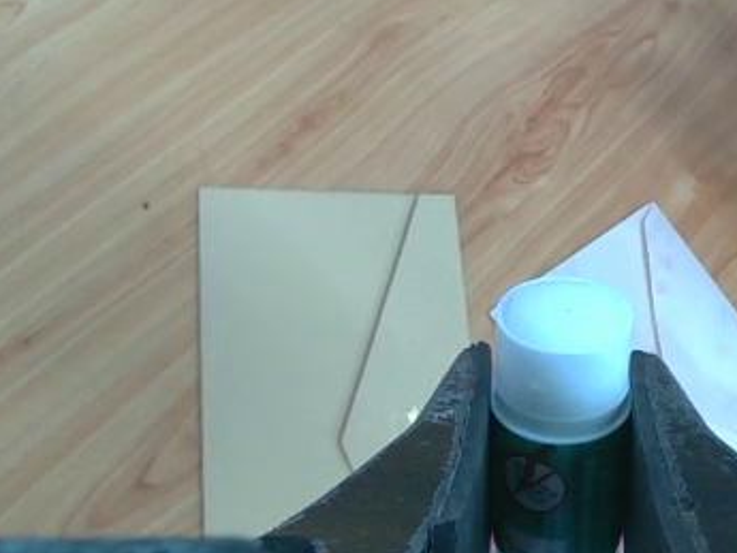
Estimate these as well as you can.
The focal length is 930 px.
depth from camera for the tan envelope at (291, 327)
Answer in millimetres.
393
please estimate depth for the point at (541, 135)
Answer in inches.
17.8
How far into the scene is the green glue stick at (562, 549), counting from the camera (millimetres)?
124
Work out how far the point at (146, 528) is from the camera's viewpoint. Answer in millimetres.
358
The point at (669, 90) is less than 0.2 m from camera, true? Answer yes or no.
no
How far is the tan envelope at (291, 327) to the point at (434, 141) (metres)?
0.114
